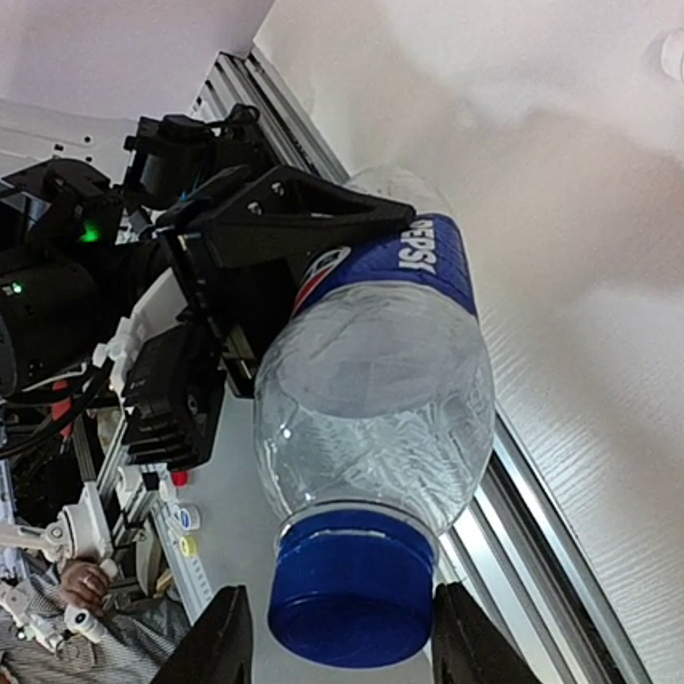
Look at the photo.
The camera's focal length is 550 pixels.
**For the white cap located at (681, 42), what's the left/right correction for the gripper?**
18 centimeters right

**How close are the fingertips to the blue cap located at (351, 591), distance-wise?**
Around 2 centimeters

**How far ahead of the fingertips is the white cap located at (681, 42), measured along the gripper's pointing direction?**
Around 20 centimeters

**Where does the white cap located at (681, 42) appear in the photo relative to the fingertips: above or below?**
Above

